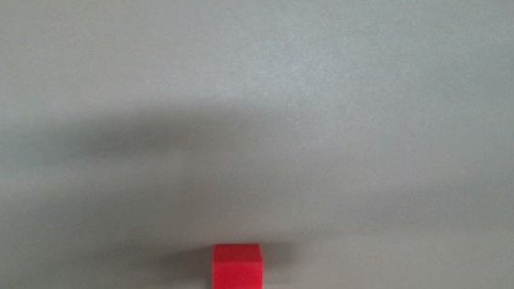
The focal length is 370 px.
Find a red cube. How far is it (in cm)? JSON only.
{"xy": [239, 275], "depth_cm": 25.4}
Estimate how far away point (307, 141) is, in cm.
26.7
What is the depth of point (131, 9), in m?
0.238
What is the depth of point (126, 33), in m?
0.242
